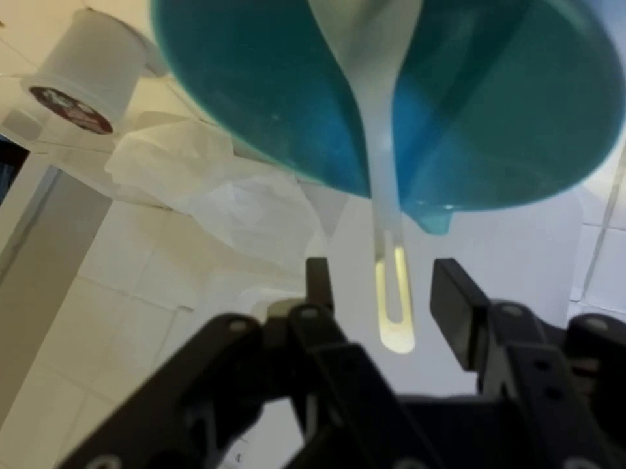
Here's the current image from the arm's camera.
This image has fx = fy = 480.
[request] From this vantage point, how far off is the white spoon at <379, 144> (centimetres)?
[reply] about 14.5 centimetres
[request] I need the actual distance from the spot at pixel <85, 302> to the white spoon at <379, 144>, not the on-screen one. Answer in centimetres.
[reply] about 55.8 centimetres
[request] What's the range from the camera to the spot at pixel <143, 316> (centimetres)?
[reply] about 54.8 centimetres
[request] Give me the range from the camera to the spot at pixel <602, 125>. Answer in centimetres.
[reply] about 8.7 centimetres
